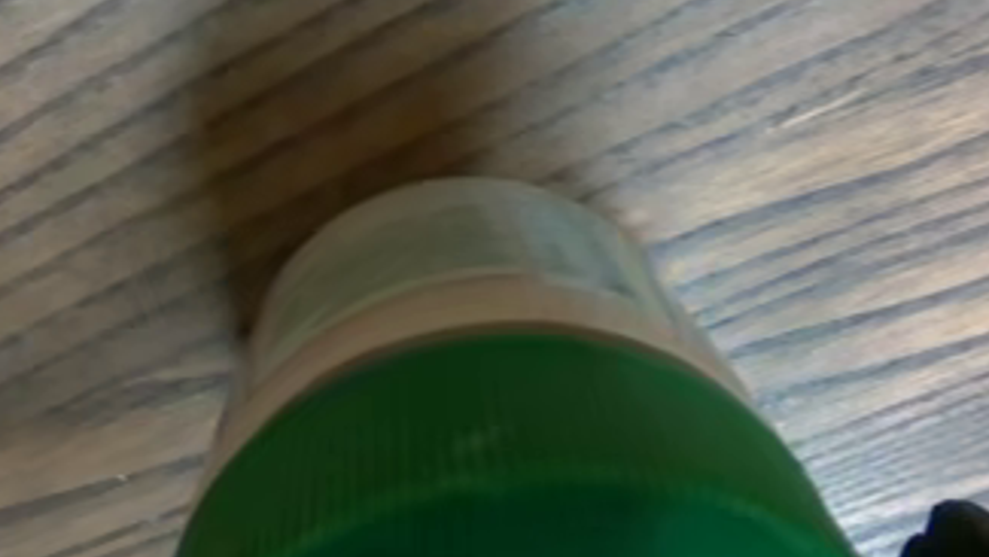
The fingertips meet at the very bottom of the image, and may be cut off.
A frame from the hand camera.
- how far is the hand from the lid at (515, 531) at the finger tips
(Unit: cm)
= 2.9
